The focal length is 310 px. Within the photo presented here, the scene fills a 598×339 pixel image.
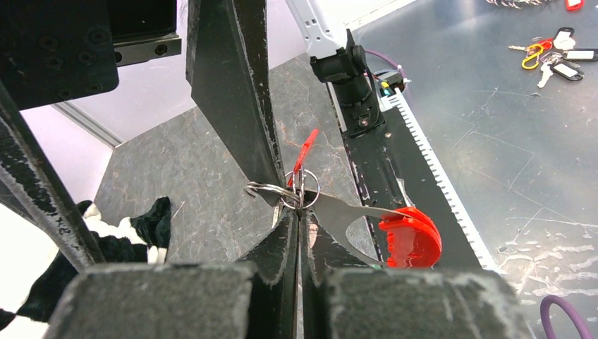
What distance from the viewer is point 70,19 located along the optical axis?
101 millimetres

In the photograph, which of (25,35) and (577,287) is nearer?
(25,35)

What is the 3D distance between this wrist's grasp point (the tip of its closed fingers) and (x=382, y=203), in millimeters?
341

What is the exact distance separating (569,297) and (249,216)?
1.494 feet

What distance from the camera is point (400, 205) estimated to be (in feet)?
1.479

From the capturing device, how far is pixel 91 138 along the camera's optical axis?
936 millimetres

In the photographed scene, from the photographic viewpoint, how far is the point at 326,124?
618 mm

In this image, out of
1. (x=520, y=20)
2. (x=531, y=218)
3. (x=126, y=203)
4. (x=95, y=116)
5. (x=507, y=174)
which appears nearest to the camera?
(x=531, y=218)

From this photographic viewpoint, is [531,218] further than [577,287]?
Yes

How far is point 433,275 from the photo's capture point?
0.033 meters

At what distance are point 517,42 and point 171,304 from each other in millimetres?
678

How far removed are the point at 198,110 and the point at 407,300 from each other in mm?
914

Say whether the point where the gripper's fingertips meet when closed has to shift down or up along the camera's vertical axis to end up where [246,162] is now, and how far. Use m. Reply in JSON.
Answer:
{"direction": "up", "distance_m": 0.022}

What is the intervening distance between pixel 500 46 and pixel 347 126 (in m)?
0.306

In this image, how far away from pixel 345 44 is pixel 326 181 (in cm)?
22.7

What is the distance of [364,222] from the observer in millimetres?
462

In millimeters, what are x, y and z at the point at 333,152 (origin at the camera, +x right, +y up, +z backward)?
(55, 34, -569)

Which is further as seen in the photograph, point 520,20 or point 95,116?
point 95,116

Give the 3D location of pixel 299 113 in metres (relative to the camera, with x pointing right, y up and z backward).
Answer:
(-0.010, 0.126, -0.677)

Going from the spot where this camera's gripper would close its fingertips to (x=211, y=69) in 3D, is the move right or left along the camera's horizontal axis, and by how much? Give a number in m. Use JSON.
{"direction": "left", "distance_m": 0.033}

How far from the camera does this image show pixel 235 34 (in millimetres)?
98

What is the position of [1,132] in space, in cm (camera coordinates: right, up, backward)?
(-6.6, 0.8, -6.7)

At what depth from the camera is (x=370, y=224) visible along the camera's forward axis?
45.6 cm

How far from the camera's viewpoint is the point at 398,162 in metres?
0.494

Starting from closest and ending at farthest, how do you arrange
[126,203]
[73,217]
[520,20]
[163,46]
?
[73,217], [163,46], [520,20], [126,203]

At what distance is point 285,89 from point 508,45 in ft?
1.519

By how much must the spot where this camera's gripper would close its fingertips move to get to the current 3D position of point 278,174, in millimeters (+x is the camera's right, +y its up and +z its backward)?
(-8, 17, 31)
